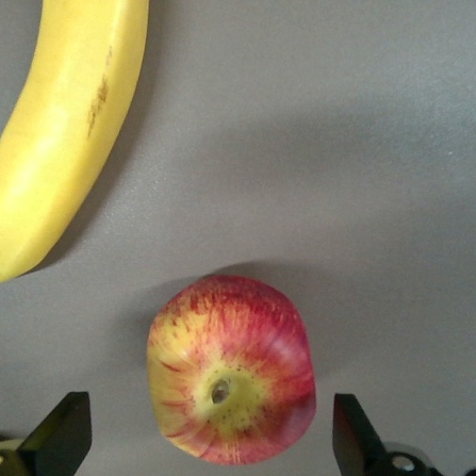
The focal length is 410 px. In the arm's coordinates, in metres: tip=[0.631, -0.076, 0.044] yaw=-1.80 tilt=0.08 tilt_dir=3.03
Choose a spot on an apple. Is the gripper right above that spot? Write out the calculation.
Apple: pixel (231, 368)
Where the gripper would land: (211, 416)
Offset right in the image ≈ 0.009 m
Offset up in the image ≈ 0.026 m
Image right, in the arm's axes = (cos(yaw), sin(yaw)) = (cos(-1.80), sin(-1.80)) = (-0.227, -0.974)
Image up, in the arm's axes = (-sin(yaw), cos(yaw)) = (0.974, -0.227)
Move = offset right × image right + offset up × image up = 0.009 × (-0.227, -0.974) + 0.026 × (0.974, -0.227) = (0.023, -0.015) m
New position = tip + move = (0.631, -0.076) + (0.023, -0.015) = (0.654, -0.091) m
Distance to move = √(0.023² + (-0.015)²) = 0.027 m
Lined up (within 0.02 m)? 0.027 ≥ 0.02, so no
